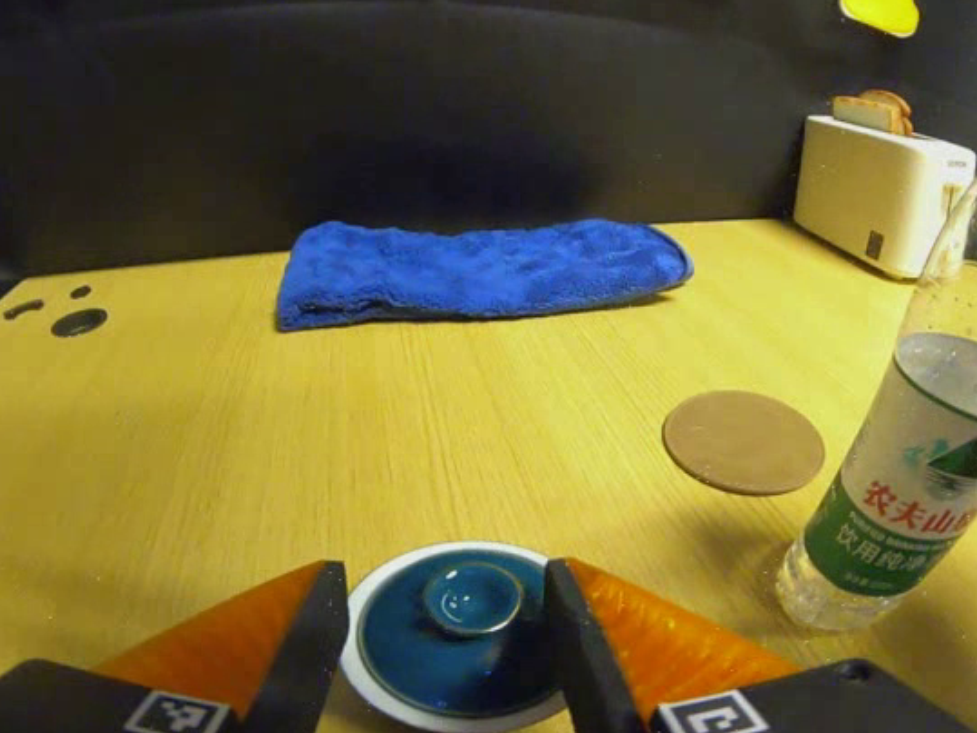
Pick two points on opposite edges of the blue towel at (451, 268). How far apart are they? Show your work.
Physical size ≈ 32.2 cm
Edge pixels: (283, 278), (686, 255)
Apparent size = sqrt((686 - 283)^2 + (278 - 255)^2) = 404 px
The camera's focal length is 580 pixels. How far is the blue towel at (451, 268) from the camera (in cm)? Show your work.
Distance = focal length * physical size / apparent size = 580 * 32.2 / 404 = 46.2 cm
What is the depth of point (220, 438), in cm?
30.7
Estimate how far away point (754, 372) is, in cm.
33.8
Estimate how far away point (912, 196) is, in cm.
40.2
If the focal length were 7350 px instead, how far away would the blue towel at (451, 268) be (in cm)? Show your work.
Distance = focal length * physical size / apparent size = 7350 * 32.2 / 404 = 585.8 cm
